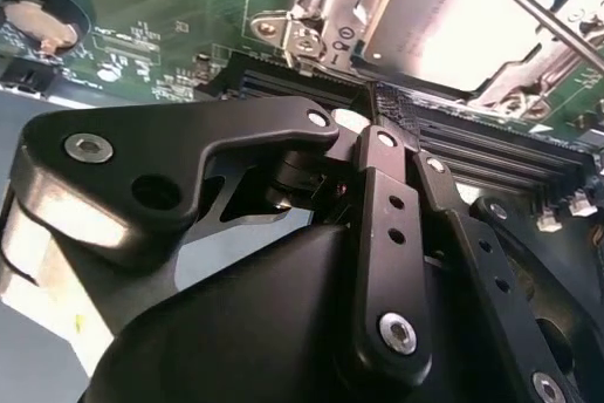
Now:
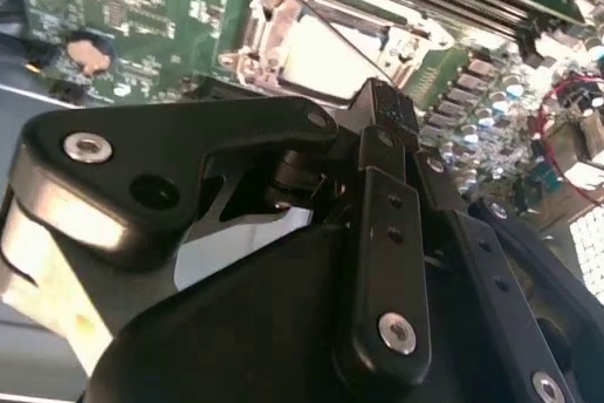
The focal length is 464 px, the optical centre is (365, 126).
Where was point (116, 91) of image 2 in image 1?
[101, 75]
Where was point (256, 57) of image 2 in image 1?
[317, 25]
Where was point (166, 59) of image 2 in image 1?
[167, 26]
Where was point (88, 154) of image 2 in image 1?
on the gripper
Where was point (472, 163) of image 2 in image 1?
out of view
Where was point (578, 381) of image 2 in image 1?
on the gripper
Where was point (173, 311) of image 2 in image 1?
on the gripper
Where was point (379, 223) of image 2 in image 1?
on the gripper
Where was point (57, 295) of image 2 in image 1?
on the gripper
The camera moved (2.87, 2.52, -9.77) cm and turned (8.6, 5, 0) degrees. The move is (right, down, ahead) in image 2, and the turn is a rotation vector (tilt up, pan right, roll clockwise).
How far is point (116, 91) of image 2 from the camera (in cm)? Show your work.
Match in image 1: (101, 75)
Lens distortion: small
With the camera's turn undone = (101, 75) rotated by (-8.6, -5, 0) degrees = (46, 144)
Shift in x = 46 - 116 = -70 px
Pixels from centre = 46 - 365 = -319 px
Depth = (focal length * move right - pixels from centre * move ahead) / shift = (464 * 2.87 - (-319) * (-9.77)) / (-70) = (1331.68 - 3116.63) / (-70) = -1784.95 / (-70) = 25.5 cm
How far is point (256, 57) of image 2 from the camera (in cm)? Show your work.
Match in image 1: (317, 25)
Lens distortion: small
With the camera's turn undone = (317, 25) rotated by (-8.6, -5, 0) degrees = (277, 95)
Shift in y = 95 - 57 = 38 px
Pixels from centre = 95 - 126 = -31 px
Depth = (focal length * move down - pixels from centre * move ahead) / shift = (464 * 2.52 - (-31) * (-9.77)) / 38 = (1169.28 - 302.87) / 38 = 866.41 / 38 = 22.8 cm
